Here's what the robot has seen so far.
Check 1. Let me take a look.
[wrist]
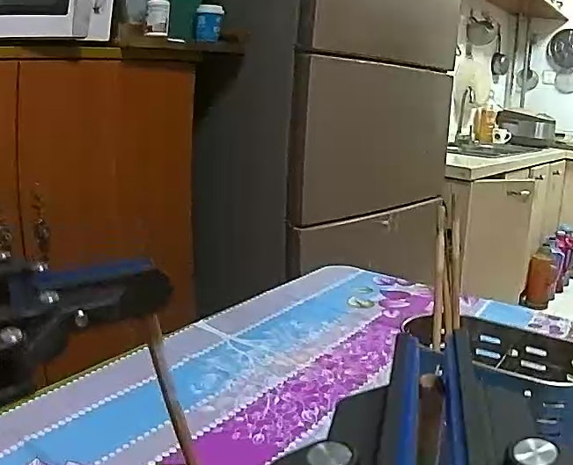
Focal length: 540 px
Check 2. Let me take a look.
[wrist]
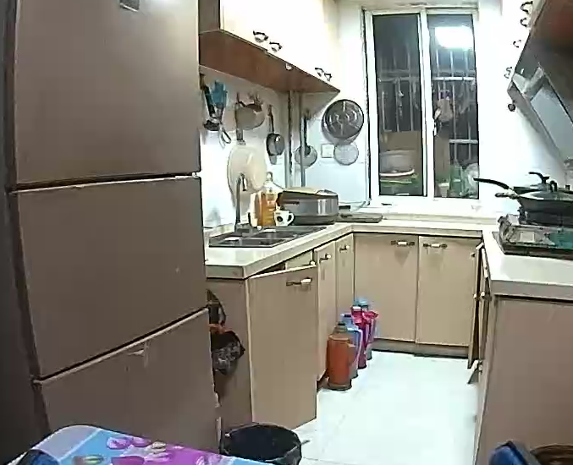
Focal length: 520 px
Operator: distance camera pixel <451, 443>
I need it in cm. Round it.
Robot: 196cm
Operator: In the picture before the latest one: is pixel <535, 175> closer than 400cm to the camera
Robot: yes
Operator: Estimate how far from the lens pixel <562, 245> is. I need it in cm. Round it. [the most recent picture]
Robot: 184cm
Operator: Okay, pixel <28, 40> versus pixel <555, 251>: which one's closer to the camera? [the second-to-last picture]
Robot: pixel <28, 40>
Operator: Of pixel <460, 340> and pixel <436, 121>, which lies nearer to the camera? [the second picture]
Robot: pixel <460, 340>
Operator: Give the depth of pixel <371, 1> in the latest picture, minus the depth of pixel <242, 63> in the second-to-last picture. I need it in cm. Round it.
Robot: 218cm
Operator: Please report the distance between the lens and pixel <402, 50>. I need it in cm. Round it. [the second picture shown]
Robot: 337cm
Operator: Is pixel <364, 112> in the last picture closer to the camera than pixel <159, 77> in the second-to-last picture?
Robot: no
